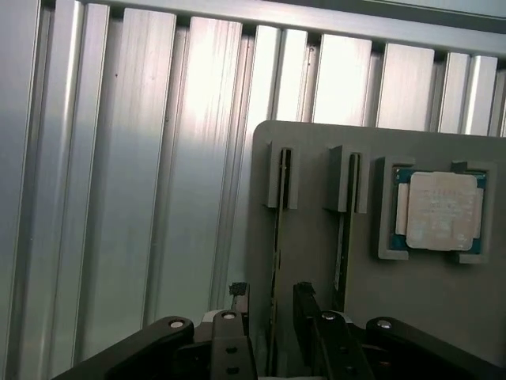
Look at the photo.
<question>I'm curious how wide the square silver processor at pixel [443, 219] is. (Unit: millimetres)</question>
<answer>Around 40 millimetres</answer>
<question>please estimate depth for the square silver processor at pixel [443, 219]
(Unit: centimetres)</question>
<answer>Around 17.1 centimetres</answer>
